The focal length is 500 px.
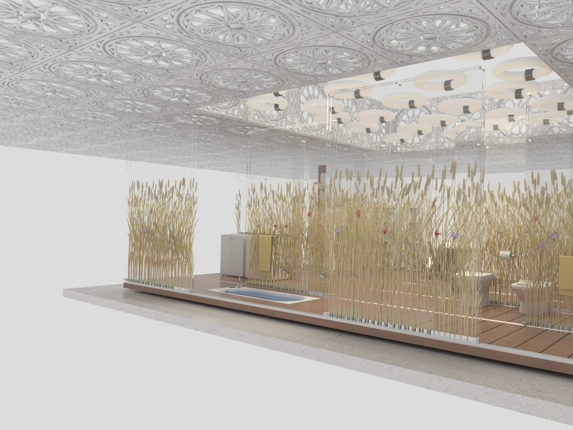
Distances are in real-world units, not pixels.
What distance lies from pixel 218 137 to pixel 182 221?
332 cm

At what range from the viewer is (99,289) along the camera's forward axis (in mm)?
8688

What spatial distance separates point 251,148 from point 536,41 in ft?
15.9

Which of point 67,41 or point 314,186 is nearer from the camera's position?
point 67,41

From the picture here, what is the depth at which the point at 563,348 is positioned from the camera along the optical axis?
459cm

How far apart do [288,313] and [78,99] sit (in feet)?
14.3

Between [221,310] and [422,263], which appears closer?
[422,263]

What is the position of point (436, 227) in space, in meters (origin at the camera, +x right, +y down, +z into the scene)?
(1.48, 0.12, 4.98)

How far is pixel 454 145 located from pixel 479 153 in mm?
261

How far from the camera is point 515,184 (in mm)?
6877

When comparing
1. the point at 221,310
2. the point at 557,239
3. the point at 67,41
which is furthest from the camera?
the point at 221,310

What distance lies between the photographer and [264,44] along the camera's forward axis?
15.9ft

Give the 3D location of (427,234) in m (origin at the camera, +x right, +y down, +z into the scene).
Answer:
(1.42, 0.19, 5.04)

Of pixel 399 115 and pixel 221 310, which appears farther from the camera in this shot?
pixel 221 310

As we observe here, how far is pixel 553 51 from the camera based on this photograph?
485 centimetres

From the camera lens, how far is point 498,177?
23.1 feet

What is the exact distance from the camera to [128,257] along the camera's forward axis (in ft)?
28.2

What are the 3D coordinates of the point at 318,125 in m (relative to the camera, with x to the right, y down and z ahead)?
(0.48, -1.35, 7.56)

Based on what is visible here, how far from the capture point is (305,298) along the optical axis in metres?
7.17

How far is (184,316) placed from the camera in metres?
6.52

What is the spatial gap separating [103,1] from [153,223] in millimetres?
4613

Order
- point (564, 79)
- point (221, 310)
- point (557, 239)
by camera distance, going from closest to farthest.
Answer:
1. point (557, 239)
2. point (564, 79)
3. point (221, 310)

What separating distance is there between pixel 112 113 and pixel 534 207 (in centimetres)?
642
